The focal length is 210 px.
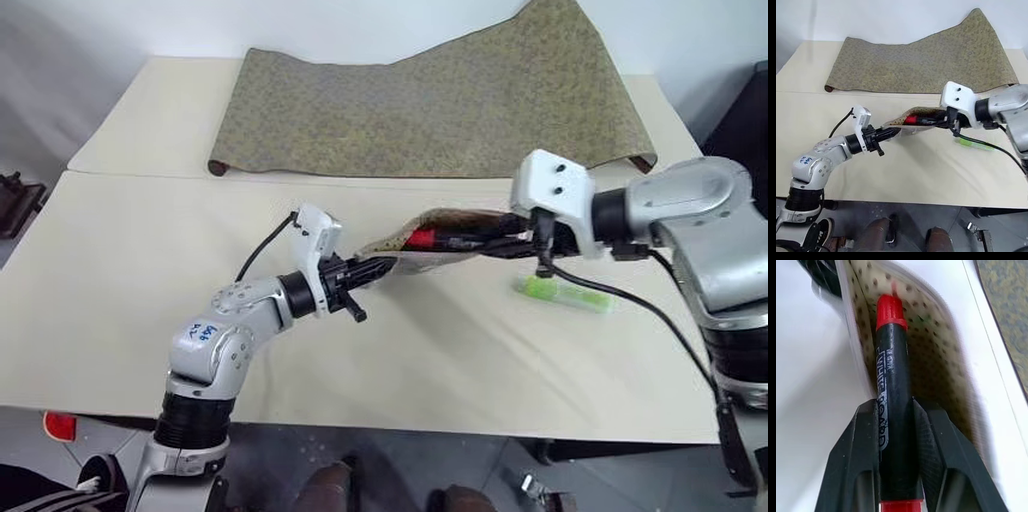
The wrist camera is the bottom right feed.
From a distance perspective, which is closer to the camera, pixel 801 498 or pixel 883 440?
pixel 883 440

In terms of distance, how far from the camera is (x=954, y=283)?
1.073 feet

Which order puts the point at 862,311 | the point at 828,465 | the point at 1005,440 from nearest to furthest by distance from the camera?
the point at 828,465, the point at 862,311, the point at 1005,440

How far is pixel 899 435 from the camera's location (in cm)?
8.8

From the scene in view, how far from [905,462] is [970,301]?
0.308 m

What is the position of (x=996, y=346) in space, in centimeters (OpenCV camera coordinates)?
(13.9, -5.8, 31.5)

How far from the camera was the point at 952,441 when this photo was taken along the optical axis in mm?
66

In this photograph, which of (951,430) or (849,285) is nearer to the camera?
(951,430)

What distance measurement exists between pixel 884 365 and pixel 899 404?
2.2cm

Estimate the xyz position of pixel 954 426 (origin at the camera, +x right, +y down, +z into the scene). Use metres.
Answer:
(0.018, 0.014, 0.072)

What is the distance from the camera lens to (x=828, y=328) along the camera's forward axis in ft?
0.775

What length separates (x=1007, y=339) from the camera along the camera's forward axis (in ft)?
1.069

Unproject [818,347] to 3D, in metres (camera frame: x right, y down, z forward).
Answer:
(-0.094, -0.043, 0.226)

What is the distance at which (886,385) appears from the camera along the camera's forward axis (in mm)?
99

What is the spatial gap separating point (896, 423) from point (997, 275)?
369 millimetres

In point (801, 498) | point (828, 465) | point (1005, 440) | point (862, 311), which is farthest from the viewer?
point (1005, 440)

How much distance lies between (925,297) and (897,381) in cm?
4.9

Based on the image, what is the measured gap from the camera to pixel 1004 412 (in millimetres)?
283

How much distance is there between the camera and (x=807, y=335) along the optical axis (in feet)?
0.743

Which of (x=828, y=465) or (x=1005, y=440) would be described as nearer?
(x=828, y=465)

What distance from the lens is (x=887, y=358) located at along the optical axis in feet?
0.342

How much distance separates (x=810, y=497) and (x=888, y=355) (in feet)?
0.541

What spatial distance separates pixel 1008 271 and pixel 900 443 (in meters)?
0.394
